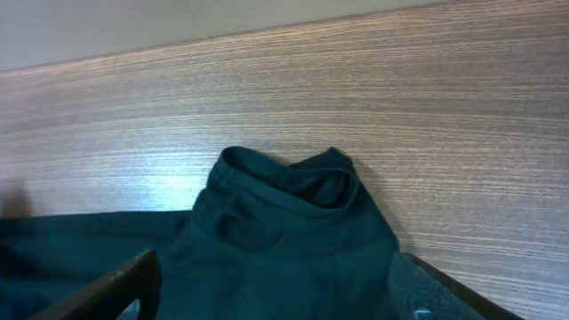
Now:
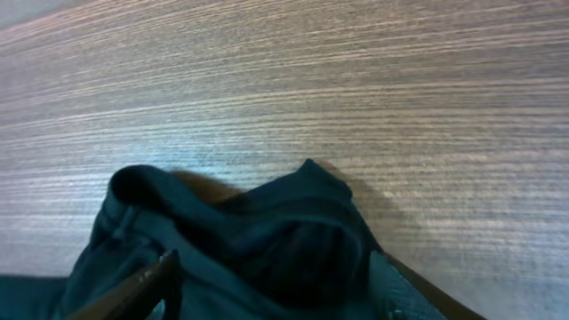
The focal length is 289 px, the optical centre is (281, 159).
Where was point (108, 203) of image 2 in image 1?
[218, 165]
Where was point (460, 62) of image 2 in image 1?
[409, 103]
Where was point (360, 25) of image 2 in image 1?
[361, 79]
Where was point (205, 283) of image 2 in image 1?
[276, 206]
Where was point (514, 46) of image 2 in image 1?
[434, 98]
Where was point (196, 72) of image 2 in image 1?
[265, 95]
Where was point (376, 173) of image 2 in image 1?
[365, 156]
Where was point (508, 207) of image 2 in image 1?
[425, 173]
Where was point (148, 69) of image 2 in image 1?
[232, 91]
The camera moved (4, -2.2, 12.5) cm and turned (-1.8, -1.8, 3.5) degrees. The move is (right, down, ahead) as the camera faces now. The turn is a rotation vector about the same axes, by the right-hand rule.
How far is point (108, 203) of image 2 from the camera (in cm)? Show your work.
In image 1: (218, 165)
Lens distortion: small
With the camera's turn undone = (218, 165) rotated by (1.8, 1.8, -3.5) degrees = (228, 159)
Shift in x = 228 - 108 = 120 px
Pixels from centre = 228 - 281 = -53 px
Depth = (focal length * move right - pixels from centre * move ahead) / shift = (289 * 4 - (-53) * 12.5) / 120 = (1156 - (-662.5)) / 120 = 1818.5 / 120 = 15.2 cm
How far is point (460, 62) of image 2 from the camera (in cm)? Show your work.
In image 1: (409, 103)
Lens distortion: small
With the camera's turn undone = (409, 103) rotated by (1.8, 1.8, -3.5) degrees = (417, 84)
Shift in x = 417 - 460 = -43 px
Pixels from centre = 417 - 281 = 136 px
Depth = (focal length * move right - pixels from centre * move ahead) / shift = (289 * 4 - 136 * 12.5) / (-43) = (1156 - 1700) / (-43) = -544 / (-43) = 12.7 cm
